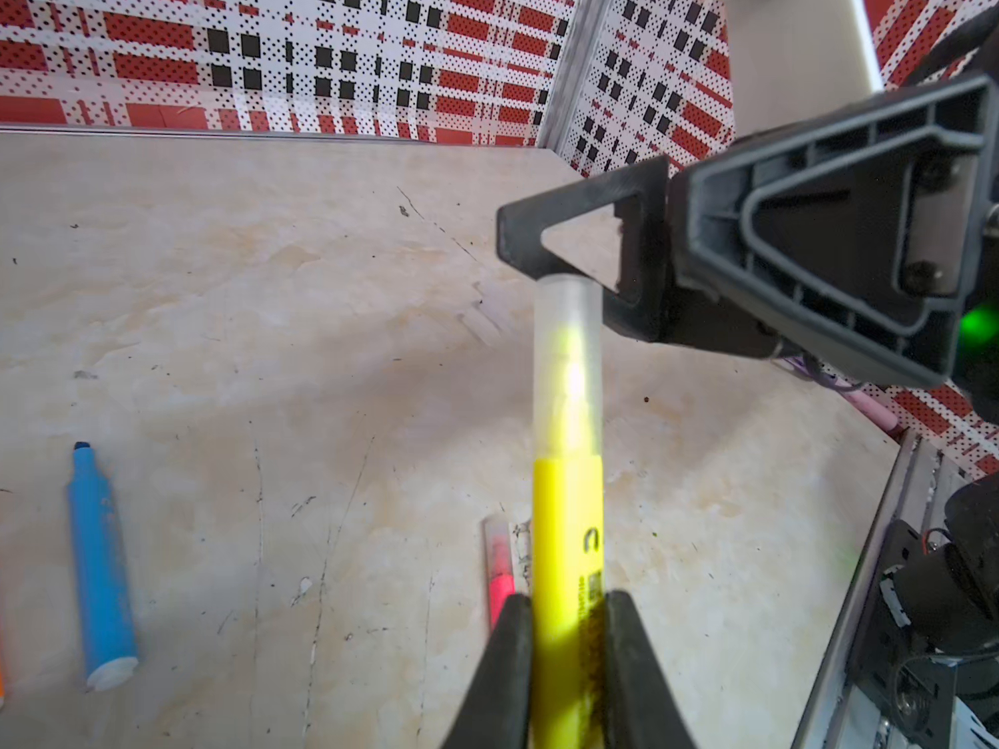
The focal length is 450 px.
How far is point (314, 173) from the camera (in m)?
0.498
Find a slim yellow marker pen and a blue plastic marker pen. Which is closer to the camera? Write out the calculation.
Slim yellow marker pen: pixel (568, 542), depth ~ 8.5 cm
Blue plastic marker pen: pixel (93, 516), depth ~ 21.5 cm
Comparison: 8.5 < 21.5
Answer: slim yellow marker pen
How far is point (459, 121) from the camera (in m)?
0.730
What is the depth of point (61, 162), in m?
0.375
